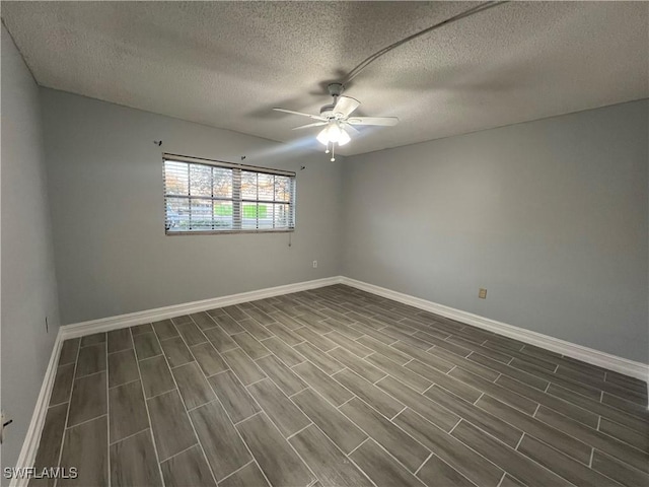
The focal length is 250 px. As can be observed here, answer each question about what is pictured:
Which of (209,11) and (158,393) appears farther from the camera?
(158,393)

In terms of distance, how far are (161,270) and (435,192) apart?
11.7 feet

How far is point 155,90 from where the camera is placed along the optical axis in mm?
2219

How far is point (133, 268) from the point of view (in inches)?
108

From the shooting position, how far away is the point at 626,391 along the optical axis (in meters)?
1.98

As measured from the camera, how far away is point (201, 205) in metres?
3.15

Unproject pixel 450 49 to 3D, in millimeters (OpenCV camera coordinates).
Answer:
(780, -1200, 1552)

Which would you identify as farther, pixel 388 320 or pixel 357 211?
pixel 357 211

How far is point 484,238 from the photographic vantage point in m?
3.01

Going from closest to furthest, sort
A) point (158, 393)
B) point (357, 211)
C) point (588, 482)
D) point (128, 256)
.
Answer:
point (588, 482) → point (158, 393) → point (128, 256) → point (357, 211)

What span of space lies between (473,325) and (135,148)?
4342 millimetres

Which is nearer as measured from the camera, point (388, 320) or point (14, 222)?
point (14, 222)

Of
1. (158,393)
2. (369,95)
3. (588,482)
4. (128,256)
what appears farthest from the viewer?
(128,256)

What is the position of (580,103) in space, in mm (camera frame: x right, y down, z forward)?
(2250, -1225, 2207)

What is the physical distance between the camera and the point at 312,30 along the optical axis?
1.44m

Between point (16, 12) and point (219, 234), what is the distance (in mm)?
2283

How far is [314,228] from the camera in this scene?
4.34 meters

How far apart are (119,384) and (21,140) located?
5.77ft

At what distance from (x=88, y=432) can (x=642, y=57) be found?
4.02 m

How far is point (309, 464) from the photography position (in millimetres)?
1305

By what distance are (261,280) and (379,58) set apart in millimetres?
3059

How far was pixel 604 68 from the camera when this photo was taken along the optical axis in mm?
1701

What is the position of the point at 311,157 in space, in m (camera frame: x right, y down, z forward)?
(-0.21, -1.41, 4.12)
